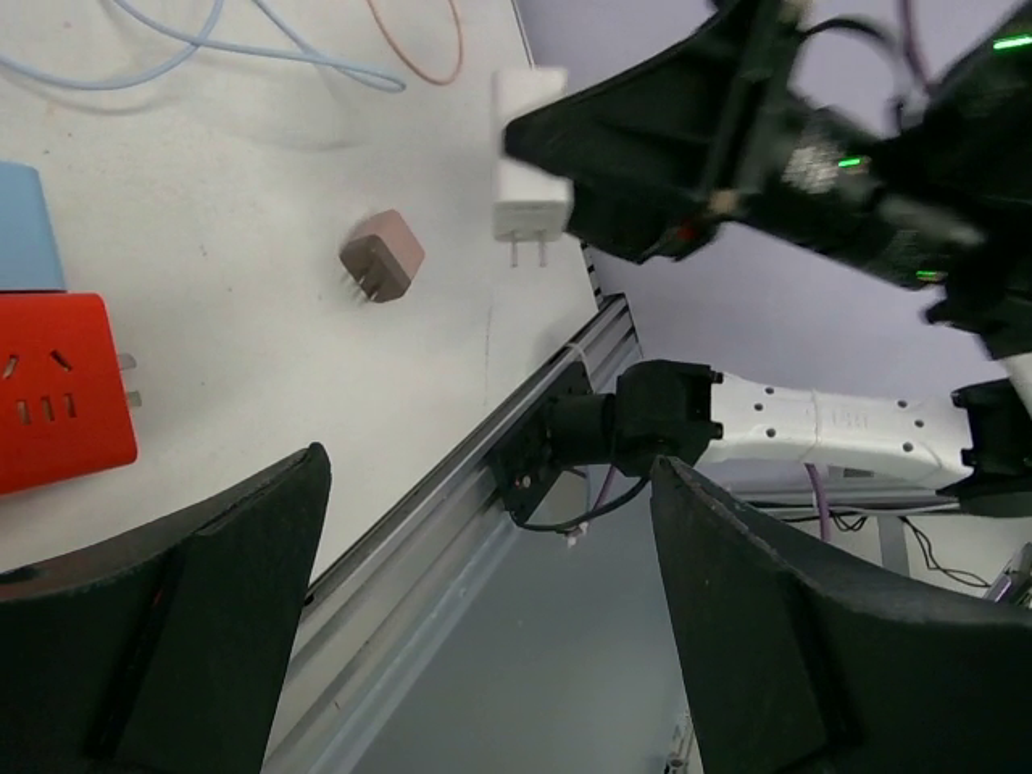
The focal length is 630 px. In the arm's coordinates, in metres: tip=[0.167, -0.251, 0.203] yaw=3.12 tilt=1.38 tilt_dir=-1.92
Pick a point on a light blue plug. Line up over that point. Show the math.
Light blue plug: at (29, 262)
Where the gripper would land: (75, 507)
Offset right in the image ≈ -0.052 m
Offset up in the image ≈ 0.070 m
Image right, in the arm's axes = (cos(yaw), sin(yaw)) = (cos(3.12), sin(3.12)) = (-1.000, 0.022)
Image up, in the arm's axes = (-sin(yaw), cos(yaw)) = (-0.022, -1.000)
Move = offset right × image right + offset up × image up = -0.052 × (-1.000, 0.022) + 0.070 × (-0.022, -1.000) = (0.050, -0.071) m
Goal = tip + move = (0.167, -0.251) + (0.050, -0.071) = (0.217, -0.322) m
Distance to move = √(0.050² + (-0.071)²) = 0.087 m
Lined up before moving (within 0.02 m)? 0.087 ≥ 0.02, so no
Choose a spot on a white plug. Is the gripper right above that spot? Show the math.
White plug: at (532, 200)
Where the gripper would land: (75, 507)
Offset right in the image ≈ 0.095 m
Offset up in the image ≈ 0.143 m
Image right, in the arm's axes = (cos(yaw), sin(yaw)) = (cos(3.12), sin(3.12)) = (-1.000, 0.022)
Image up, in the arm's axes = (-sin(yaw), cos(yaw)) = (-0.022, -1.000)
Move = offset right × image right + offset up × image up = 0.095 × (-1.000, 0.022) + 0.143 × (-0.022, -1.000) = (-0.098, -0.141) m
Goal = tip + move = (0.167, -0.251) + (-0.098, -0.141) = (0.069, -0.392) m
Distance to move = √((-0.098)² + (-0.141)²) = 0.172 m
Lined up (within 0.02 m)? 0.172 ≥ 0.02, so no
